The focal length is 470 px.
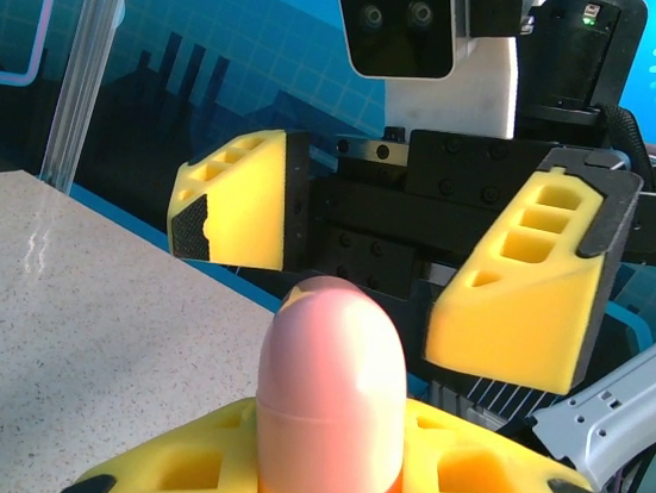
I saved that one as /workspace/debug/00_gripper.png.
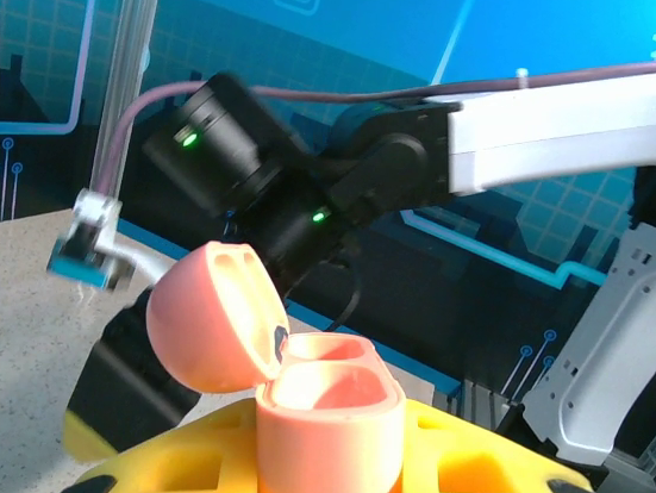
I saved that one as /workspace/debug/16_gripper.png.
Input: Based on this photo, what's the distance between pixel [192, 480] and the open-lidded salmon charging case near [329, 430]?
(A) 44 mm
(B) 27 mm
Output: B
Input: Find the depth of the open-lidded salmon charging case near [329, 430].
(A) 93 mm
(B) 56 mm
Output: B
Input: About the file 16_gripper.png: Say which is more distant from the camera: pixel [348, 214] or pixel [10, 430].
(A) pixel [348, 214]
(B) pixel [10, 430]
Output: B
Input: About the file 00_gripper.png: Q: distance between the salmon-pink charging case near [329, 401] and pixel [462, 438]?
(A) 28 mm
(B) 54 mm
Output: A
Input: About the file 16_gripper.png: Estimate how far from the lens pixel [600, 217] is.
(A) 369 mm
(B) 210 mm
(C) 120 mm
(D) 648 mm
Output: D
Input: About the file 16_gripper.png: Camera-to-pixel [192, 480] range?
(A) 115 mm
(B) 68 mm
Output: B
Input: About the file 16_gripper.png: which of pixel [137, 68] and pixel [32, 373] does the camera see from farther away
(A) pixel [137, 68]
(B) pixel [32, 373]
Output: A
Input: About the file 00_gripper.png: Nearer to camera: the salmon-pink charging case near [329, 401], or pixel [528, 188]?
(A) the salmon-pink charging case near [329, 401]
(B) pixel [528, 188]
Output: A
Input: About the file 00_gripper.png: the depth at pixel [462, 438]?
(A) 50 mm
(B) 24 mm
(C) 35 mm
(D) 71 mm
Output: D
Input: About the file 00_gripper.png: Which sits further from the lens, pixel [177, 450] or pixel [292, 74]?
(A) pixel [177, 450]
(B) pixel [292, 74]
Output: B
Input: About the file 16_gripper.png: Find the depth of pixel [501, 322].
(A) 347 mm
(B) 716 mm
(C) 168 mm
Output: B
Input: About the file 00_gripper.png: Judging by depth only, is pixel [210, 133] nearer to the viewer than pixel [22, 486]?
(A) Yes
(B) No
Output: B
